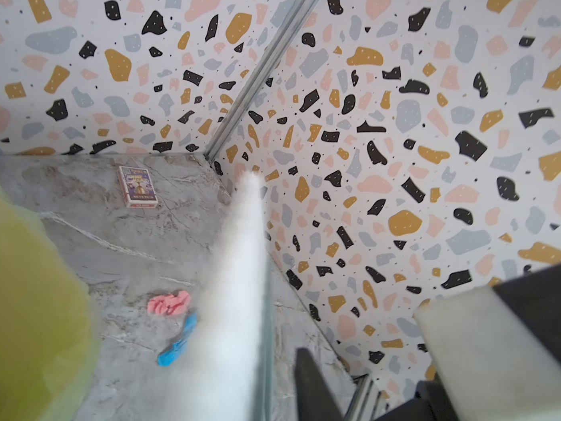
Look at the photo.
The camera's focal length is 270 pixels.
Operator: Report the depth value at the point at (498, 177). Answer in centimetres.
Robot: 52.1
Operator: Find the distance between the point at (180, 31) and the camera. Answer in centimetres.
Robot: 48.8
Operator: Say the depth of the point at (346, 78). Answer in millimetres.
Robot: 611
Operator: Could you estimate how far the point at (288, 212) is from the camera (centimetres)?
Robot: 75.4
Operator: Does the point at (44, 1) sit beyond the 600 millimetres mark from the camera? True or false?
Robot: False
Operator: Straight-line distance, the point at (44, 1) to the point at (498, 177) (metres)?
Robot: 0.759
